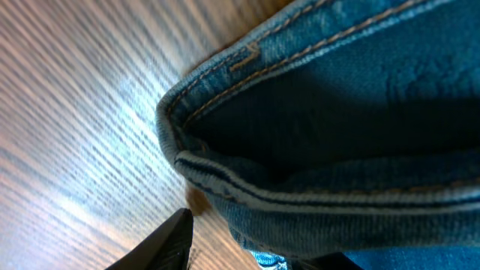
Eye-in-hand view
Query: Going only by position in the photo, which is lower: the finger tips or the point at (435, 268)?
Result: The point at (435, 268) is lower in the photo.
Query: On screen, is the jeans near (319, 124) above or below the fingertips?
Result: The jeans near (319, 124) appears above the fingertips in the picture.
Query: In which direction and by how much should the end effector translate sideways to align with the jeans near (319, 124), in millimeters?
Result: It's 22 mm right.
